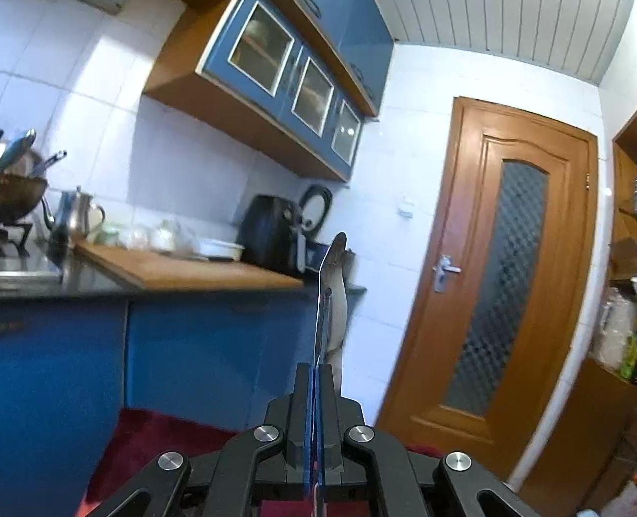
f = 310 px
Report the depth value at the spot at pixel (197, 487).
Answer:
Roughly 56 millimeters.
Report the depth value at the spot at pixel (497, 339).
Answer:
Roughly 1263 millimeters.
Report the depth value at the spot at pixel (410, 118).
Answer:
Roughly 1539 millimeters.
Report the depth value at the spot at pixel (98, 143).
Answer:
Roughly 727 millimeters.
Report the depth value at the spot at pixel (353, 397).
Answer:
Roughly 1538 millimeters.
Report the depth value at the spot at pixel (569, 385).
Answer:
Roughly 998 millimeters.
